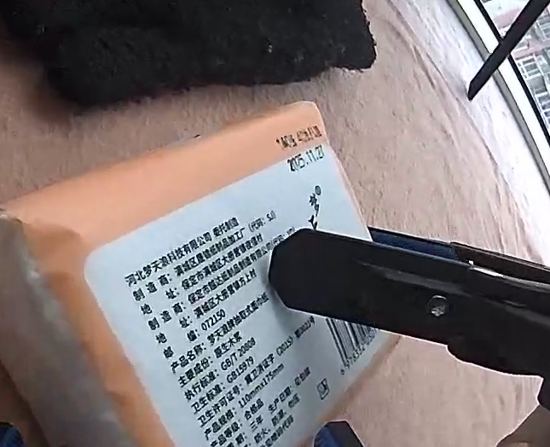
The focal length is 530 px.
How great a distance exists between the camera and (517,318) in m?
0.095

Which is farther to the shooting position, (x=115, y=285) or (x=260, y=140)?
(x=260, y=140)

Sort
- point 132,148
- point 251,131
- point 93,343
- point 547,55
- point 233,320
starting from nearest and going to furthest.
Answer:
point 93,343, point 233,320, point 251,131, point 132,148, point 547,55

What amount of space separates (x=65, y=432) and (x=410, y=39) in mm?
371

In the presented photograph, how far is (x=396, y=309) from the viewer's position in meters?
0.115

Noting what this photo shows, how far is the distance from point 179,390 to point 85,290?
0.027 meters

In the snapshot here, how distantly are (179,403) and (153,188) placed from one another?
1.71 inches

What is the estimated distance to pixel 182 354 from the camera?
3.92 inches

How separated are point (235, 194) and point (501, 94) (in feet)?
1.924

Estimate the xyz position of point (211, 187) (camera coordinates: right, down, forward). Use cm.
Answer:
(-1.4, -0.8, 11.7)

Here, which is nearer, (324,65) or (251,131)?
(251,131)

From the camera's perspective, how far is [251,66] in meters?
0.190

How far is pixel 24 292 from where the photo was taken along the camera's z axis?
0.284 ft

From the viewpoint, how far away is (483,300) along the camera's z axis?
103mm

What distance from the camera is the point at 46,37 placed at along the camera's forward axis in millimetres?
131

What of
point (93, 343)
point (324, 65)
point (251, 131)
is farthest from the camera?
point (324, 65)

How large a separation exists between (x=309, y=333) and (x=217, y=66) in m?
0.100

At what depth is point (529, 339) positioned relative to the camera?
9.1cm

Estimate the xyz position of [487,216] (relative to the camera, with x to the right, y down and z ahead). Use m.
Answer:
(0.177, -0.010, 0.411)

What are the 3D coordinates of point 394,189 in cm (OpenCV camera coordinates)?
(6.6, -1.9, 28.5)

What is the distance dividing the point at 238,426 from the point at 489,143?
451 mm

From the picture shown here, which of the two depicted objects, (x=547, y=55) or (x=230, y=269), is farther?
(x=547, y=55)

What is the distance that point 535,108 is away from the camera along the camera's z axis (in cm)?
64.3
